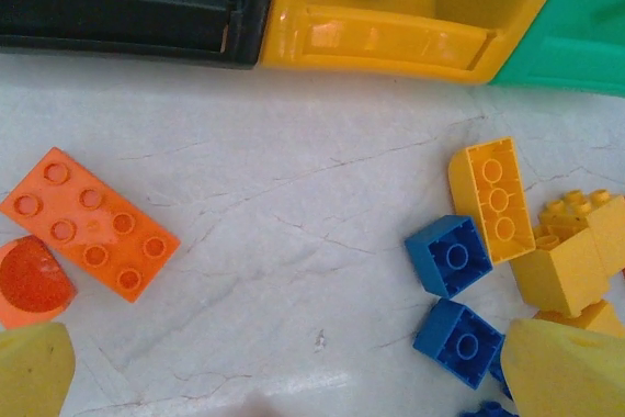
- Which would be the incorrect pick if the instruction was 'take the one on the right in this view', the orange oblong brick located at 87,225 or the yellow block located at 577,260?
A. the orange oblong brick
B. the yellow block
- A
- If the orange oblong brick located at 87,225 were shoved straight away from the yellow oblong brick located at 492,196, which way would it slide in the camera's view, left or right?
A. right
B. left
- B
